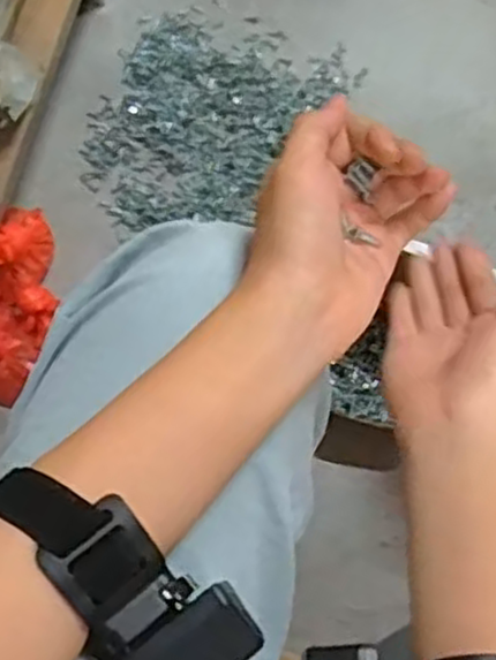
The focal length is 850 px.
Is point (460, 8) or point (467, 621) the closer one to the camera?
point (467, 621)

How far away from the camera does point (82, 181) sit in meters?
0.90

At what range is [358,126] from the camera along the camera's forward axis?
37.9 centimetres

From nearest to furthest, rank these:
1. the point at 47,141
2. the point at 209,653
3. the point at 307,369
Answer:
the point at 209,653 < the point at 307,369 < the point at 47,141

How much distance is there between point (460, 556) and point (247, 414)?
0.383ft

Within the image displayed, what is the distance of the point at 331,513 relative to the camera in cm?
83.2

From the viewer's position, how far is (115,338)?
0.39 m

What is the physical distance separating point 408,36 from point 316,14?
0.341 feet

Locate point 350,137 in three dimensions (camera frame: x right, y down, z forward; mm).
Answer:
(45, -86, 382)

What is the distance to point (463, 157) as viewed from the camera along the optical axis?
0.89 metres

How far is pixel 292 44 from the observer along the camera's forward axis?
3.061 ft

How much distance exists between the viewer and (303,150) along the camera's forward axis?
353 millimetres

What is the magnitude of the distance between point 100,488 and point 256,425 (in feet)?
0.23

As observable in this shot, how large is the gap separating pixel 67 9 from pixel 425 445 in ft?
2.01

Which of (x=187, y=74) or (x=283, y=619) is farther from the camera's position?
(x=187, y=74)

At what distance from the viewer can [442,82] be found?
91.6 centimetres

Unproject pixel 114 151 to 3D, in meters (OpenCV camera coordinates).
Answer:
(-0.142, -0.190, 0.897)

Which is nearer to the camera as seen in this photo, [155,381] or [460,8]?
[155,381]

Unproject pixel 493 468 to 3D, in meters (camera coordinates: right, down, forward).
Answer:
(0.109, 0.062, 0.385)

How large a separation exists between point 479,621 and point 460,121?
0.65 m

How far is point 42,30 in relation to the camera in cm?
80.4

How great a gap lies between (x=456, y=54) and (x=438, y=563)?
0.69 metres

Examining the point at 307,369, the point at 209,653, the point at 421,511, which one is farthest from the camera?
the point at 421,511
